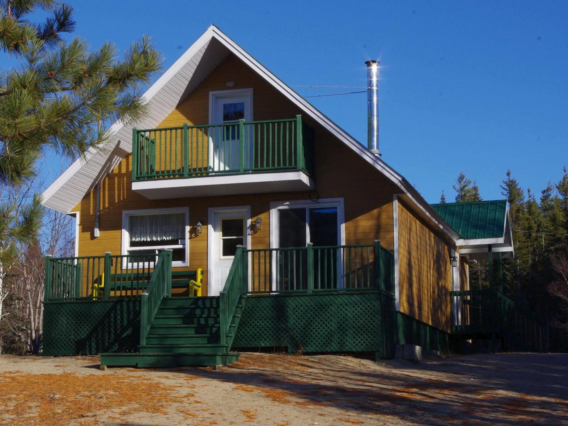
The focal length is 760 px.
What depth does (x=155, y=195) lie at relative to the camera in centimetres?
1682

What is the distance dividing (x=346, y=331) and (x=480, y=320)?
713 centimetres

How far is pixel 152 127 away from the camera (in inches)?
698

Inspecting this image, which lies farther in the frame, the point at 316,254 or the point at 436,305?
the point at 436,305

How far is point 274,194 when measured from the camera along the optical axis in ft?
54.7

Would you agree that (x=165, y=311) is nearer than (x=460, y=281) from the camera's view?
Yes

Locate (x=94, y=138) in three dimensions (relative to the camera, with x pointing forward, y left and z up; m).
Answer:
(9.72, 2.44, 0.96)

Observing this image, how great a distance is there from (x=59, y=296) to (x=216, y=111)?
5.51m

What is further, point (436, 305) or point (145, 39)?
point (436, 305)

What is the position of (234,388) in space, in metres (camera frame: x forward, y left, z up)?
(10.30, 0.67, -2.39)

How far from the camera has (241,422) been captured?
327 inches

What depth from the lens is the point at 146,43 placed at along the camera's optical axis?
10300 millimetres

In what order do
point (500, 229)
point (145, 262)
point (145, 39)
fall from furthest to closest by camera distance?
point (500, 229) → point (145, 262) → point (145, 39)

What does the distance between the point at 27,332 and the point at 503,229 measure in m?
23.2

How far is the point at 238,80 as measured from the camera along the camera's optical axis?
692 inches

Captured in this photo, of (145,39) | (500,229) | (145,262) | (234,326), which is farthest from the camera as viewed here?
(500,229)

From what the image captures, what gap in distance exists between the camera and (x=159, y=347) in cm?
1327

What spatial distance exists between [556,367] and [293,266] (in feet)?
18.2

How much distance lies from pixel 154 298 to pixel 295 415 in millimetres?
6328

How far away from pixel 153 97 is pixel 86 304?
15.7ft

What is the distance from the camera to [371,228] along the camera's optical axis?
16.0 meters

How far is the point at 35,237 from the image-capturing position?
9.95 metres

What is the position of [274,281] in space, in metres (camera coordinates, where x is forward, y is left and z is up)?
(16.19, 0.20, -1.46)
